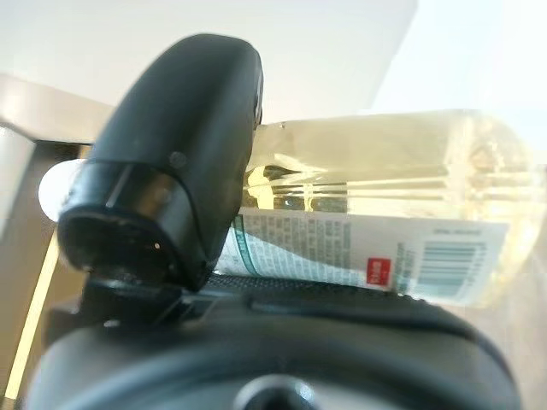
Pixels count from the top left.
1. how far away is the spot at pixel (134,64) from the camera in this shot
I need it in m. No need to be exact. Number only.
0.38
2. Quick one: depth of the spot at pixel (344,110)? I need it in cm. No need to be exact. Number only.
41
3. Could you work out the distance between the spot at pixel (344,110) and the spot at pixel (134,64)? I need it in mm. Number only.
325
